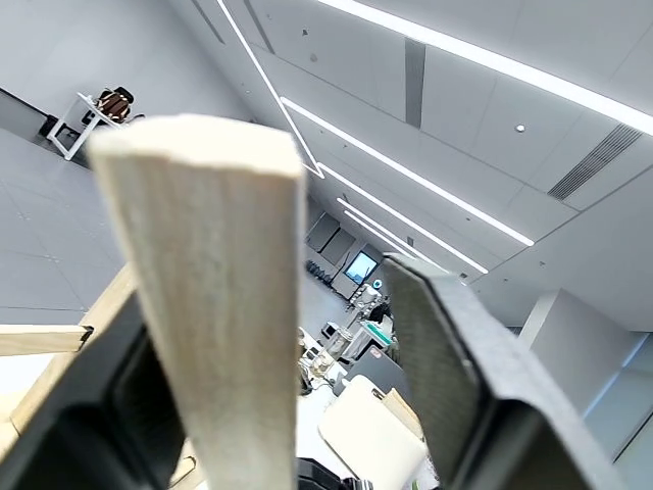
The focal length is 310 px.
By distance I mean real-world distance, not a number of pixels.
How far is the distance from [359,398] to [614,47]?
2.133 meters

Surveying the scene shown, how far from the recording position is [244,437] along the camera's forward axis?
0.219ft

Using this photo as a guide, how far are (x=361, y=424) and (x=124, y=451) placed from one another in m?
0.811

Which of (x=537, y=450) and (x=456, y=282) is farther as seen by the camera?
(x=456, y=282)

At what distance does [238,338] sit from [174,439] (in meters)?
0.030

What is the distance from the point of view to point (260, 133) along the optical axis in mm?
55

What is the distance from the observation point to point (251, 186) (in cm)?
4.0

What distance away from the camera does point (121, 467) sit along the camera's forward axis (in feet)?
0.168

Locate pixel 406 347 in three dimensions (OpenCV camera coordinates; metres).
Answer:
(0.022, 0.023, 0.079)

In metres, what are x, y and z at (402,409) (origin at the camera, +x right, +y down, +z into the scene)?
(0.198, 0.379, 0.760)

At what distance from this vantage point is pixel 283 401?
62 millimetres

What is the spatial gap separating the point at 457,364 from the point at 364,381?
81.1 cm

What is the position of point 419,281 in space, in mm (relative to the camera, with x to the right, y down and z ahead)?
(22, 6, 70)

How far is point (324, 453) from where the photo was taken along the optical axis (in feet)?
2.369

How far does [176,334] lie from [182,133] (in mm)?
31

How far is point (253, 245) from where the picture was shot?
0.044 meters

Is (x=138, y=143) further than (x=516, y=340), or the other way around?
(x=516, y=340)

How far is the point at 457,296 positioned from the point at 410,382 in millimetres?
29

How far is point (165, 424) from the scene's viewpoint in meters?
0.059

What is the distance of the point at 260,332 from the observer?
5.2cm
